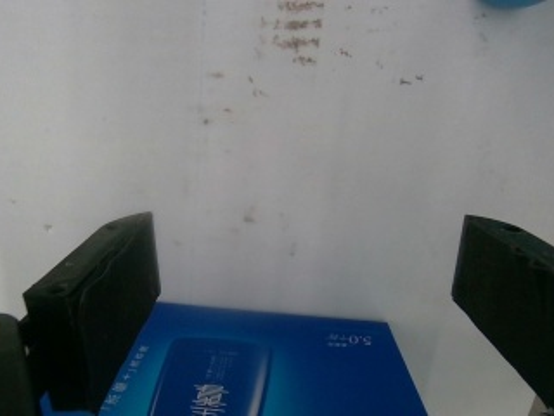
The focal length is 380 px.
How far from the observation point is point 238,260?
0.29 m

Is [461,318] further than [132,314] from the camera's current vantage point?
Yes

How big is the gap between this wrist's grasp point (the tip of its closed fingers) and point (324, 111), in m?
0.16

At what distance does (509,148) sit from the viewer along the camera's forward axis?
0.26 metres

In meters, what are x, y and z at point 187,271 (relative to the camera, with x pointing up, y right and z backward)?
(-0.050, -0.070, -0.293)

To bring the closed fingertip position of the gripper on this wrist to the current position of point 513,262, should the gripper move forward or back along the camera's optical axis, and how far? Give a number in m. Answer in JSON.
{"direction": "back", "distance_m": 0.038}

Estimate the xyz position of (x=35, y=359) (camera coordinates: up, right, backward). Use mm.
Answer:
(-26, -42, -63)

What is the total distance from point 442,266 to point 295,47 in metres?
0.19

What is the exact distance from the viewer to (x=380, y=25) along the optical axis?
0.799ft

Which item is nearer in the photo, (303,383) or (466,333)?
(303,383)

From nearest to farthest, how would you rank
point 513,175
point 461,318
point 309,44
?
1. point 309,44
2. point 513,175
3. point 461,318

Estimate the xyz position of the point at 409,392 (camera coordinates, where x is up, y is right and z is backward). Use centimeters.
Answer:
(-11.2, 8.0, -22.9)

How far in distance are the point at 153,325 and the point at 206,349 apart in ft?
0.16

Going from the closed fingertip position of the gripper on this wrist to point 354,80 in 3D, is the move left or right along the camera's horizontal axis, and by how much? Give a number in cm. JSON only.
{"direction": "right", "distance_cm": 4.4}

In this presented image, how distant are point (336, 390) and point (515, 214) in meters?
0.18

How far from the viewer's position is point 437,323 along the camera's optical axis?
0.30m

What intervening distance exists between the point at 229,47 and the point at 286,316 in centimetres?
20.2

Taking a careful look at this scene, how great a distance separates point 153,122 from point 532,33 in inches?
10.15

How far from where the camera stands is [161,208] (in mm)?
280

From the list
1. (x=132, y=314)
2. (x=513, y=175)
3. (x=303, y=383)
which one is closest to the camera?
(x=132, y=314)

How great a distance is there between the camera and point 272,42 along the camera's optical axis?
0.25m

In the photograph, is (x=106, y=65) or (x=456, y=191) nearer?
(x=106, y=65)

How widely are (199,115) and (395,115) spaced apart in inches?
5.31

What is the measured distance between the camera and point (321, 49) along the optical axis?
0.25m

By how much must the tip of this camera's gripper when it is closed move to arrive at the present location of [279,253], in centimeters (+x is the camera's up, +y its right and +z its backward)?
(-2.7, -0.5, -17.4)

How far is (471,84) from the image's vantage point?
253mm

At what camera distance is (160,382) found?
0.22 meters
